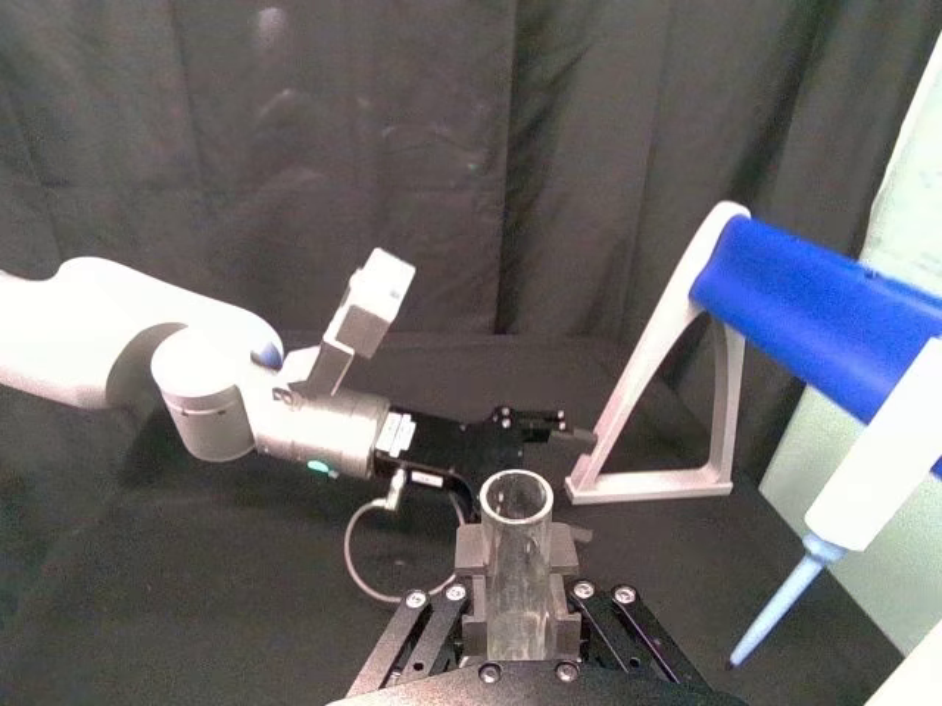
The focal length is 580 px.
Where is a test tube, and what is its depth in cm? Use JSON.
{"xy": [515, 496], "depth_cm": 16.1}
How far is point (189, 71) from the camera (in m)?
0.658
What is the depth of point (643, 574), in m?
0.470
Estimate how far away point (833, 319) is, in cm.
32.6
